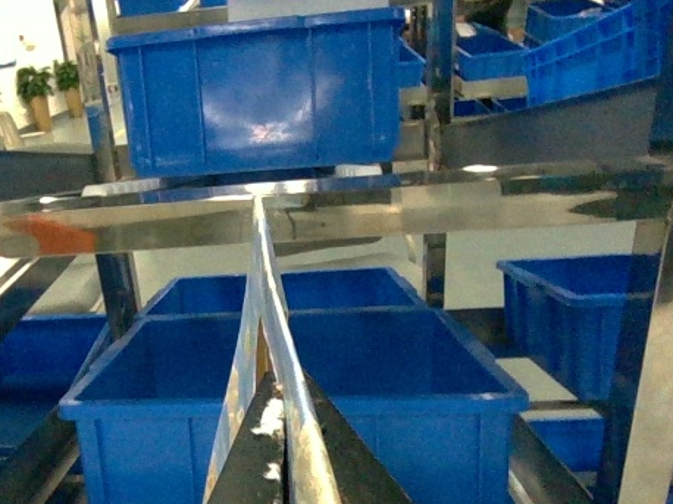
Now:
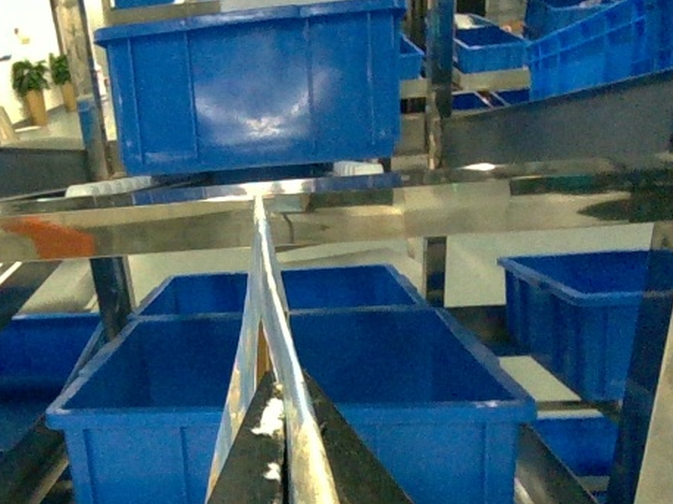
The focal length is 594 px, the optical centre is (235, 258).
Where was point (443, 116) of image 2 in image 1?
[442, 123]
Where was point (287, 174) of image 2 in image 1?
[290, 175]
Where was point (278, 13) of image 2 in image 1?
[282, 24]
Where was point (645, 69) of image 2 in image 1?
[634, 77]
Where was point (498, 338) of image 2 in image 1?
[497, 339]
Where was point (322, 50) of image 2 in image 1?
[325, 59]
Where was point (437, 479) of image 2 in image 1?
[434, 469]
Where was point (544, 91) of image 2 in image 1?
[541, 98]
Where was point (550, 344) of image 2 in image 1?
[547, 344]
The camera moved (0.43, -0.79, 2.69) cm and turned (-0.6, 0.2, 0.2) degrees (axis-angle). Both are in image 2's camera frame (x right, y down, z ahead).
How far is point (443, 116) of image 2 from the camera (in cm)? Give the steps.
Same point in image 1: (442, 123)
Lens distortion: small
Corrected for the turn = (442, 123) rotated by (0.6, -0.2, -0.2) degrees = (440, 116)
Shift in x = 440 - 443 = -3 px, too small to triangulate
Depth: about 106.5 cm
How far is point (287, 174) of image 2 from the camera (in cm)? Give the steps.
Same point in image 1: (290, 175)
Lens distortion: small
Corrected for the turn = (290, 175) rotated by (0.6, -0.2, -0.2) degrees = (288, 168)
Shift in y = 168 - 174 = -6 px, too small to triangulate
Depth: about 72.4 cm
